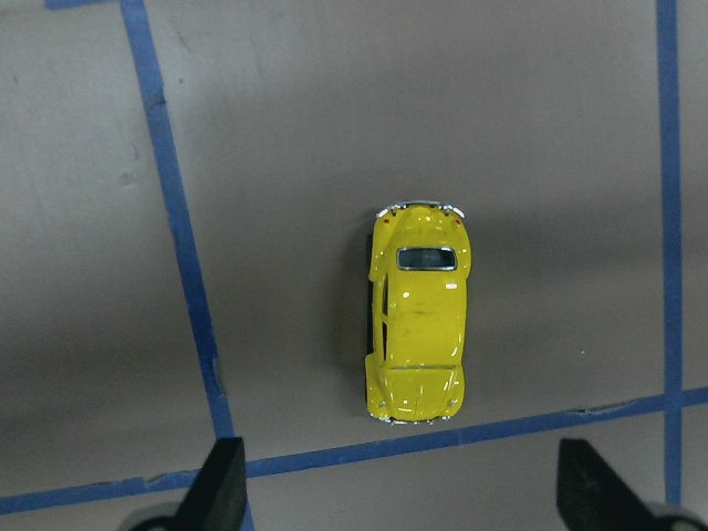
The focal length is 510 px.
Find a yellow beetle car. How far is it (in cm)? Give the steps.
Location: (422, 251)
Edge pixels: (414, 421), (423, 201)
Size in pixels = sqrt((423 - 414)^2 + (421 - 201)^2) = 220 px
Physical size: about 9.3 cm
Depth = focal length * physical size / size in pixels = 510 * 9.3 / 220 = 21.6 cm
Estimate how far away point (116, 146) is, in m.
0.212
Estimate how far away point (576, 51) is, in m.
0.211
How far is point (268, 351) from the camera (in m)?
0.236
